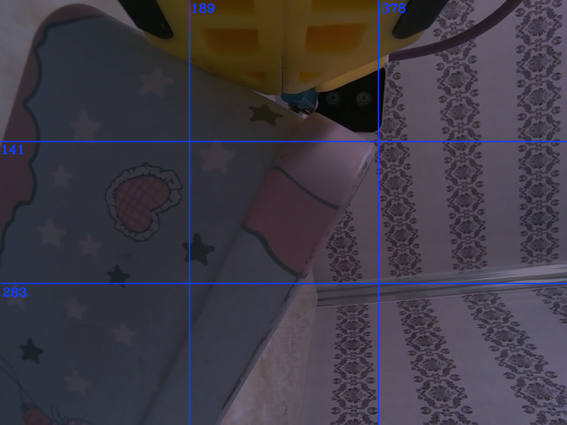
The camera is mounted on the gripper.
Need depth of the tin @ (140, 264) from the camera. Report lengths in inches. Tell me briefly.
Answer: About 4 inches.
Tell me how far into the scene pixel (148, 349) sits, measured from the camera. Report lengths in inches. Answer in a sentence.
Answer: Its depth is about 4 inches.
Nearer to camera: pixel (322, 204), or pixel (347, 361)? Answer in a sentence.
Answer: Pixel (322, 204) is closest.
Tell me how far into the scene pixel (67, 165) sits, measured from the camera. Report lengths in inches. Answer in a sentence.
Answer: The depth is 3 inches.
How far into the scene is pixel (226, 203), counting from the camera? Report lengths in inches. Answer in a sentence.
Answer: Its depth is about 3 inches.
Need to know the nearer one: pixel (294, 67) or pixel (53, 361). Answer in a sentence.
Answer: The nearer one is pixel (294, 67).
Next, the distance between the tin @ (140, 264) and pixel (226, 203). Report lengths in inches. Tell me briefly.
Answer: Best guess: 1 inch.
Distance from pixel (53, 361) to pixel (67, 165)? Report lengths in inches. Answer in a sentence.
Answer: It's about 2 inches.
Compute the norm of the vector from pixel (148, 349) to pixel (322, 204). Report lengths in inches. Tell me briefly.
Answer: 2 inches or so.
